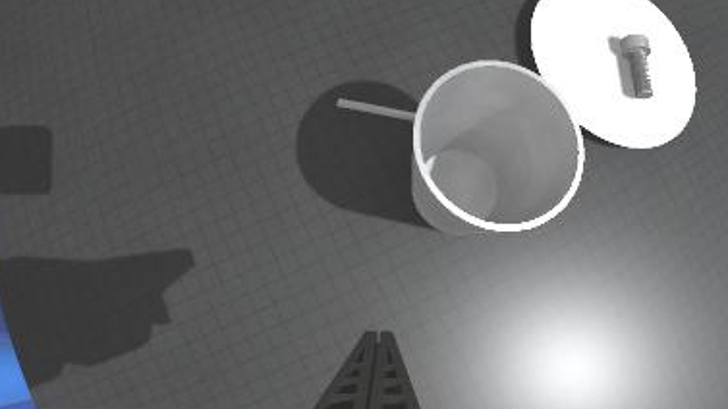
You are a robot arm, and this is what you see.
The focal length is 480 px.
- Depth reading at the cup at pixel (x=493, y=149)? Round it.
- About 30 cm
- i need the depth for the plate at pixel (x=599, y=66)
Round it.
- About 34 cm
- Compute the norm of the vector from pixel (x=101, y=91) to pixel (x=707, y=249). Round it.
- About 49 cm
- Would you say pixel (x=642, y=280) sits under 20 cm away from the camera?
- No
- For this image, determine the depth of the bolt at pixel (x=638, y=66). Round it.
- About 32 cm
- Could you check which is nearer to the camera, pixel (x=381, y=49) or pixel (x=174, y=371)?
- Pixel (x=174, y=371)
